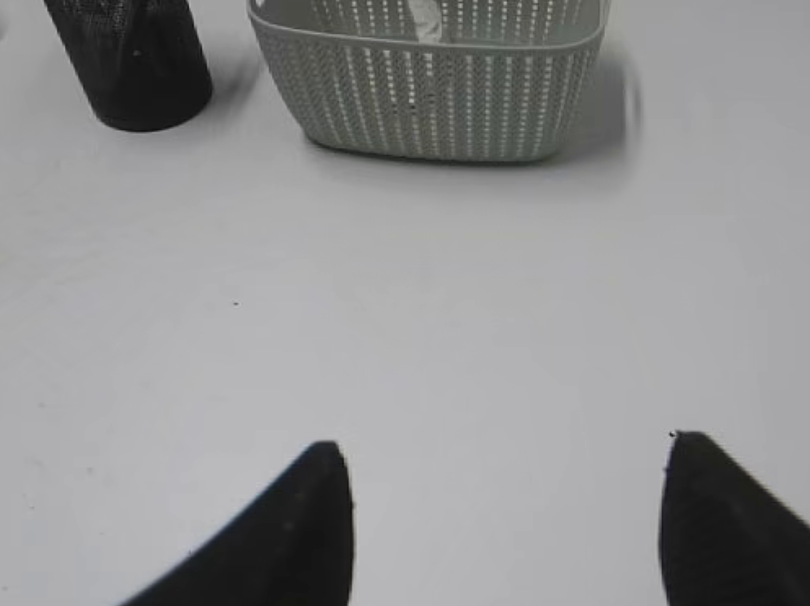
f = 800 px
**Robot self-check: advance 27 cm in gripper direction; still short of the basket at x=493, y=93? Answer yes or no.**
Yes

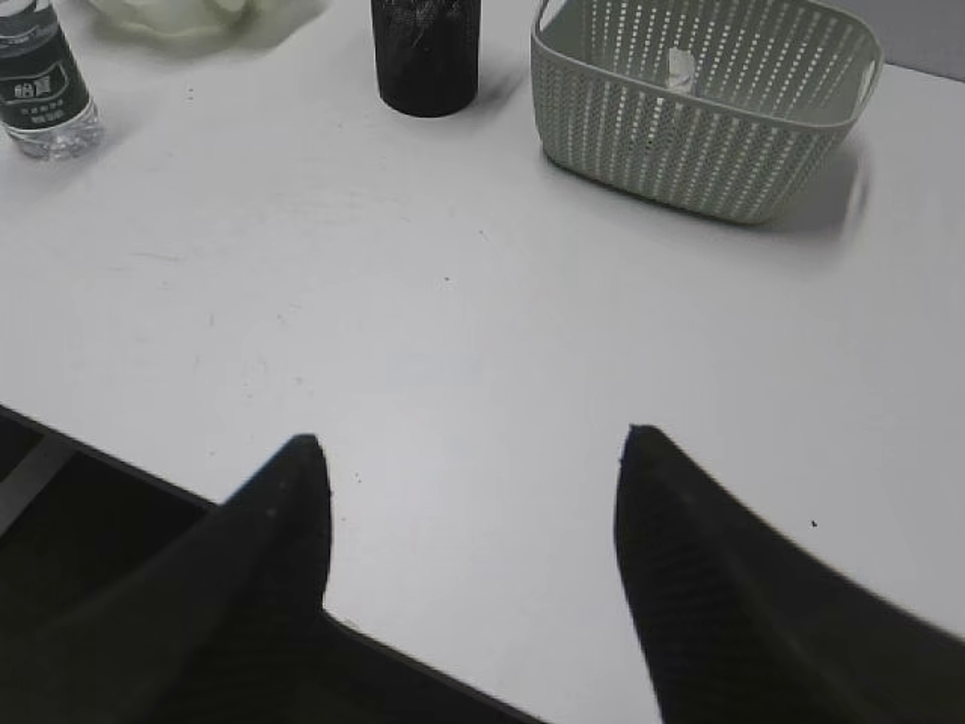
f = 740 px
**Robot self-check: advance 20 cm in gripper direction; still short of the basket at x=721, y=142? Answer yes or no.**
Yes

